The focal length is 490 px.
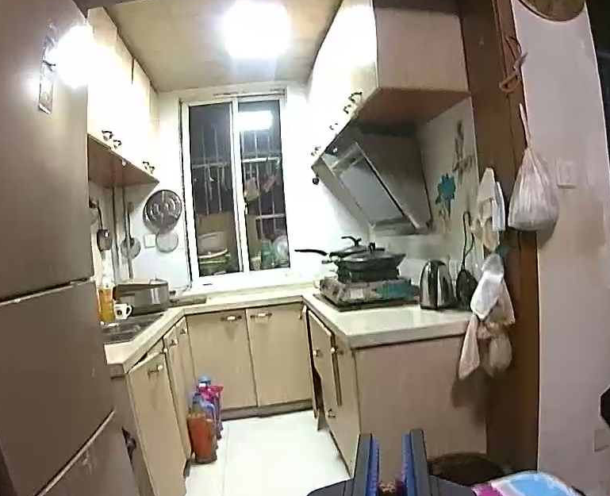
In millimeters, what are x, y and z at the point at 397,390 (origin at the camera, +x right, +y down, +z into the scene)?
(326, 508, 1672)

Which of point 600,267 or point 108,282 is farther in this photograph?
point 108,282

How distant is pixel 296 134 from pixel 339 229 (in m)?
0.813

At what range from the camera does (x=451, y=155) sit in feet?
6.571

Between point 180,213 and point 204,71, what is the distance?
100.8 centimetres

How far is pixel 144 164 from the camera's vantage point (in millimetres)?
2901

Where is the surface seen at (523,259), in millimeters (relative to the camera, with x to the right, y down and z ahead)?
(695, 27, 1462)

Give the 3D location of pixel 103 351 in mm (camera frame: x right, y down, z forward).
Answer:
(-531, 248, 1178)

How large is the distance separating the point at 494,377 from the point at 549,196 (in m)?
0.703

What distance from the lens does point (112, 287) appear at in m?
2.874

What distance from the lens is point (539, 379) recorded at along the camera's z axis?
4.712 feet

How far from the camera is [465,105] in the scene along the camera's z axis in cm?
182.5

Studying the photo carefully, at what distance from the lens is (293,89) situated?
3.581 metres

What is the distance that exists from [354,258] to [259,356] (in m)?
1.106

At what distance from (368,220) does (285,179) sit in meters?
1.005

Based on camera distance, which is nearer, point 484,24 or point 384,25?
point 484,24

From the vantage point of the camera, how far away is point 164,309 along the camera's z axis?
299.7 cm

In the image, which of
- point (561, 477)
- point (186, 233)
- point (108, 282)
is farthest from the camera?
point (186, 233)

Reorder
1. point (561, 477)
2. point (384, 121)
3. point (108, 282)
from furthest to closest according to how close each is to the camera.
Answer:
point (108, 282) → point (384, 121) → point (561, 477)

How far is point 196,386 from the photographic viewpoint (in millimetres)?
2889

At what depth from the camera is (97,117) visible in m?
1.955

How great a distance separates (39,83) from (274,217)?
2.820 meters
